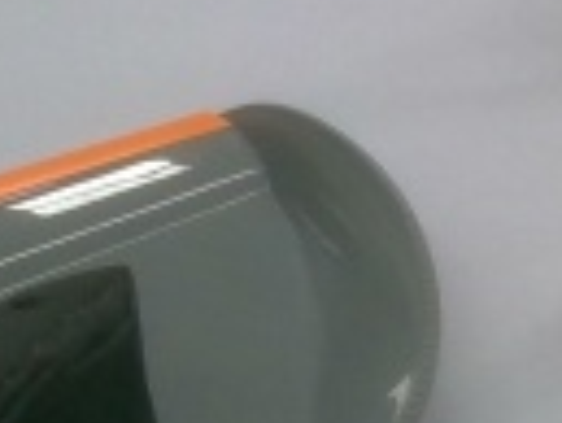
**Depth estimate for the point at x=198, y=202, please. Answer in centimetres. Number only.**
24.4

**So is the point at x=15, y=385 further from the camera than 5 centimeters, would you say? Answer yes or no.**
Yes

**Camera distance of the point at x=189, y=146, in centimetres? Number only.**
25.8

